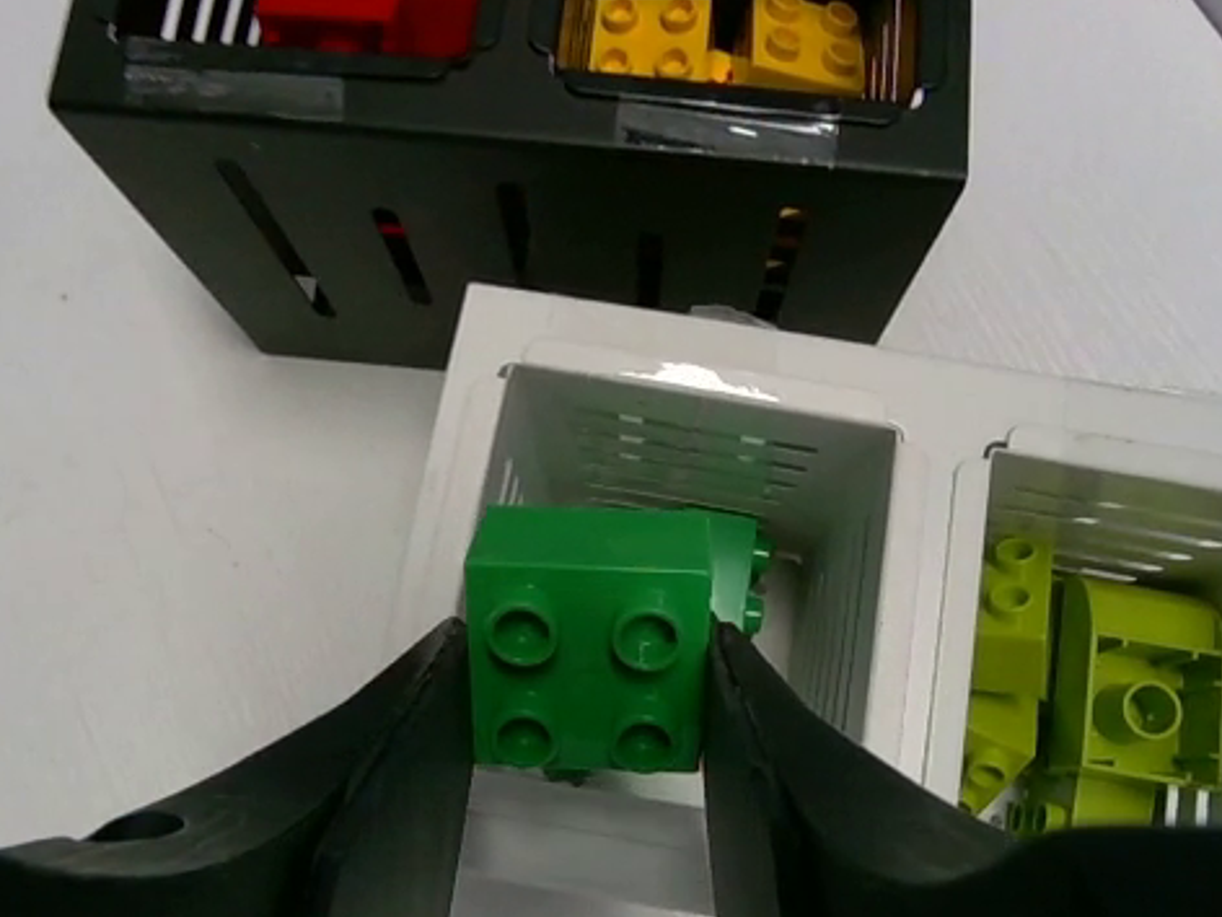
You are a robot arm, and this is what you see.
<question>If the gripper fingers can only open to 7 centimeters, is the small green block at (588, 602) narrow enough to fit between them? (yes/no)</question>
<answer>Yes</answer>
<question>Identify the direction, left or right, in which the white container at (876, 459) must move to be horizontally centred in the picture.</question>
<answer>Left</answer>
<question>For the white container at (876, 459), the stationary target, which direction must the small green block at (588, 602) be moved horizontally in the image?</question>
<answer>Right</answer>
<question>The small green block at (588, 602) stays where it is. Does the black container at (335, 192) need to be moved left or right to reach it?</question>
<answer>Right</answer>
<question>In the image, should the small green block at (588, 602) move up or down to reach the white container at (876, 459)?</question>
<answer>Up</answer>
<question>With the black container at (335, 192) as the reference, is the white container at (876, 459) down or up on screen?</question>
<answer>Down</answer>
